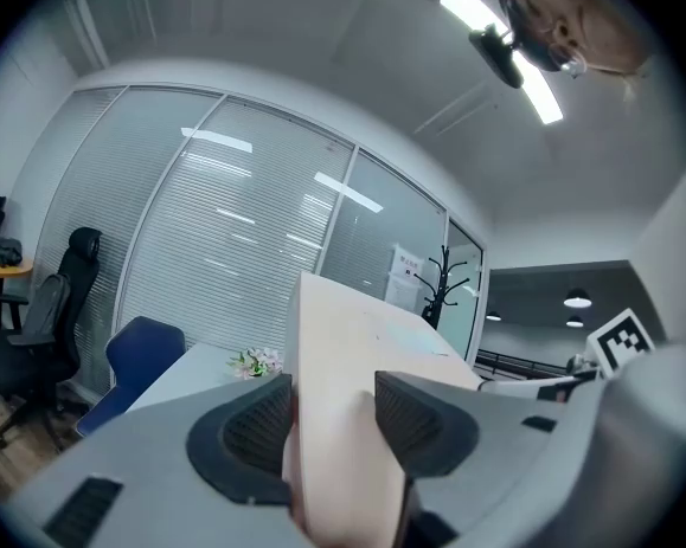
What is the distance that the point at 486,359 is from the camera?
184.8cm

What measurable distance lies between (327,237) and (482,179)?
2.577 meters

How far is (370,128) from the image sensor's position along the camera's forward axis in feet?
4.353

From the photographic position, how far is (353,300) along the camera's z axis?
7.11 inches

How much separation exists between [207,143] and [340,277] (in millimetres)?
1226

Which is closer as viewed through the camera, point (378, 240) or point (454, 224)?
point (378, 240)

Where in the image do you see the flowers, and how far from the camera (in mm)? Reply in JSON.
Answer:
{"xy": [256, 361], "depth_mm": 505}

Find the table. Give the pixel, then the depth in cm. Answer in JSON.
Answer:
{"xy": [194, 369], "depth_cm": 48.7}

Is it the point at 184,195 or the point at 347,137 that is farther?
the point at 347,137

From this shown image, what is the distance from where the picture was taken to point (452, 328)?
164.5 centimetres

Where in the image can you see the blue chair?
(140, 346)

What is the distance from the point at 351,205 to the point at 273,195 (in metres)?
0.521

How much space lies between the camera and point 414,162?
150.5cm

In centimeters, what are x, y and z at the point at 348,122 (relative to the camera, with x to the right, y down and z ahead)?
(6.7, -127.1, 123.9)

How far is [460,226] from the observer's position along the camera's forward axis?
1760mm

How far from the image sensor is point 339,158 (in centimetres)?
118.7

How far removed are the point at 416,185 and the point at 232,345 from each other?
6.048 ft

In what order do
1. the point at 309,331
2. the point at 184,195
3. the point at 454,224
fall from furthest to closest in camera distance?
the point at 454,224 → the point at 184,195 → the point at 309,331

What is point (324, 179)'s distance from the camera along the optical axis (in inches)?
44.13

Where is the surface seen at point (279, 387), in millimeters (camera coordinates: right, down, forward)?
(-32, 58, 77)
